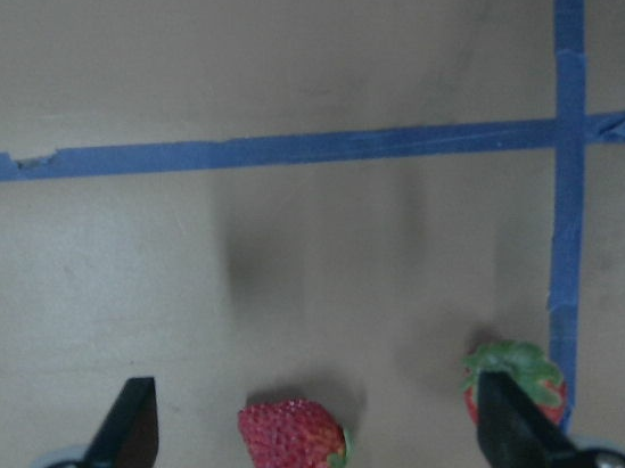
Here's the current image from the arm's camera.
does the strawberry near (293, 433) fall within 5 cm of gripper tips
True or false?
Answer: True
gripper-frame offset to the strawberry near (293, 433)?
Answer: Left by 0.6 cm, down by 2.0 cm, forward by 0.9 cm
